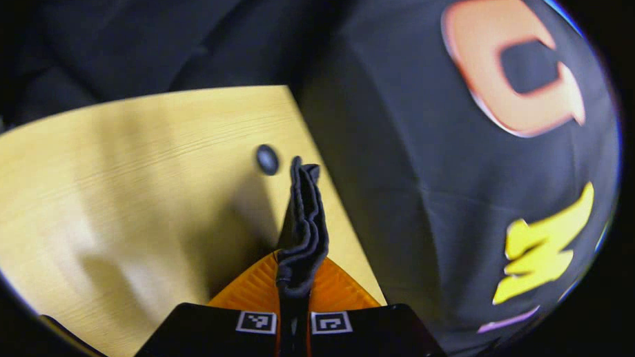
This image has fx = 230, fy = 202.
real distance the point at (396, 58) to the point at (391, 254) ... 47 centimeters.
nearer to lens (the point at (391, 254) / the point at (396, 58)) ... The point at (396, 58).
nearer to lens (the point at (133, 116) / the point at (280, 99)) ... The point at (133, 116).
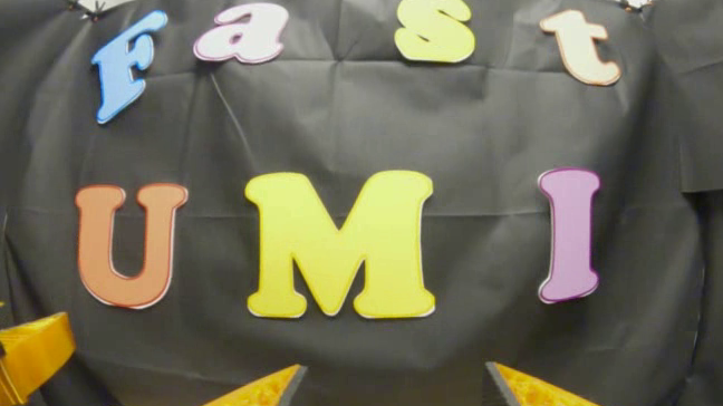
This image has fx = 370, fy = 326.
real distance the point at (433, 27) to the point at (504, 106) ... 32 centimeters.
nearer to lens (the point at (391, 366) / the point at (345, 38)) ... The point at (391, 366).
